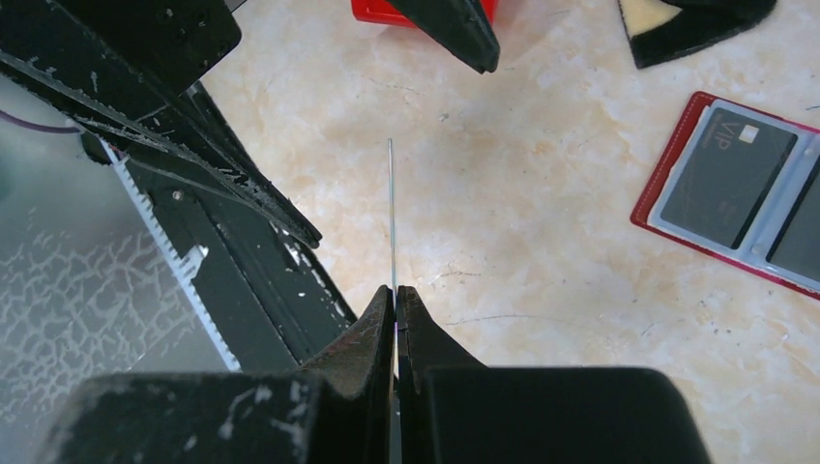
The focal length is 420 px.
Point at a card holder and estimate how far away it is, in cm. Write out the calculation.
Location: (730, 198)
Edge pixels: (724, 260), (780, 119)
Apparent span = sqrt((780 - 724)**2 + (260 - 119)**2) = 152 px
Real span ~ 10.1 cm
Depth = focal length * real span / apparent span = 420 * 10.1 / 152 = 27.9 cm
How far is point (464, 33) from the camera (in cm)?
13.6
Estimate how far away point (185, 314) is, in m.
0.411
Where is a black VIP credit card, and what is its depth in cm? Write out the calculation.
Location: (744, 147)
Edge pixels: (698, 234), (757, 121)
Apparent span = sqrt((757 - 698)**2 + (234 - 121)**2) = 127 px
Real span ~ 8.5 cm
Depth = focal length * real span / apparent span = 420 * 8.5 / 127 = 28.1 cm
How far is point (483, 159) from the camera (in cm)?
34.2
